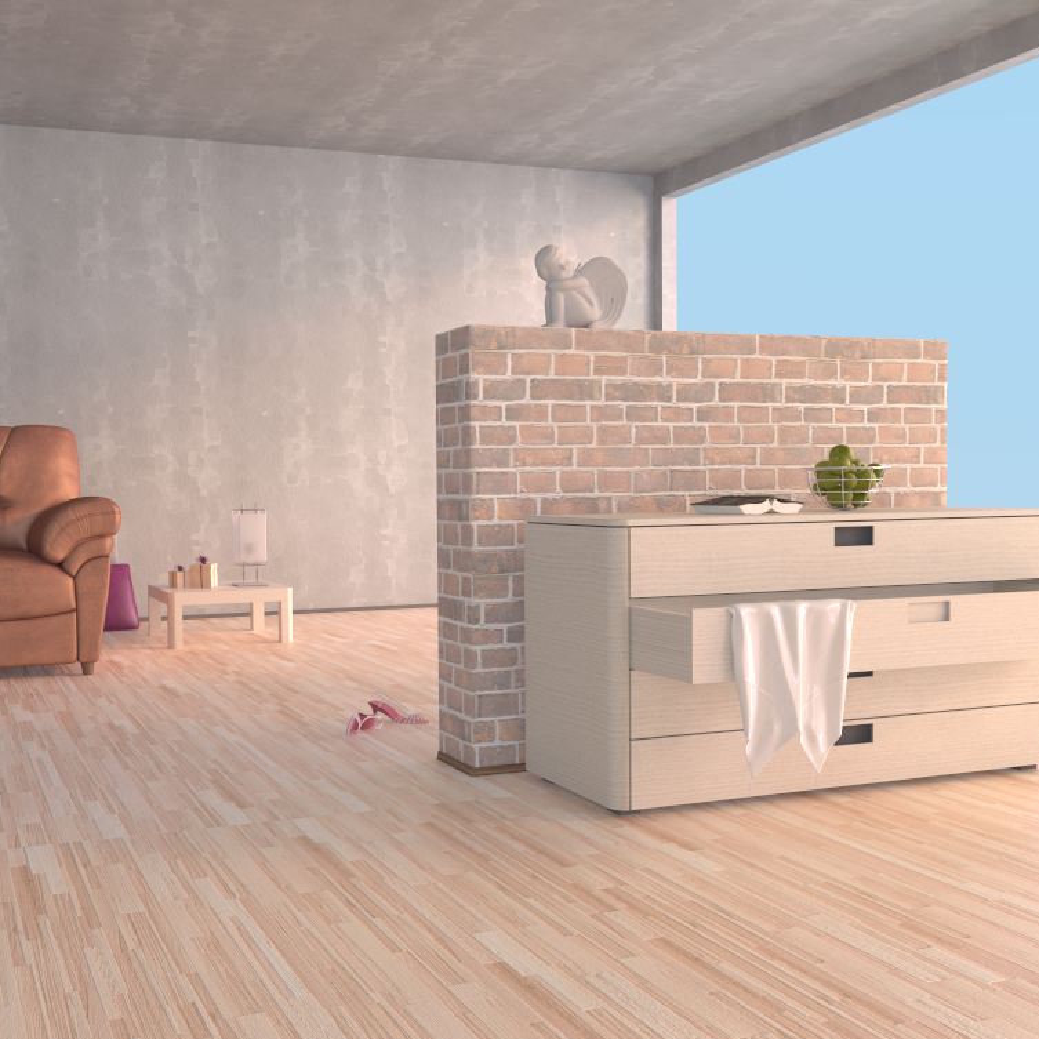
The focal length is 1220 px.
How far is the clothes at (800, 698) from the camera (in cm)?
237.0
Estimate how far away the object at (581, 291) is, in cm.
303.3
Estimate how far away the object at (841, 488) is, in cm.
293.2
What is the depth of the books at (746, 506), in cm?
277.0
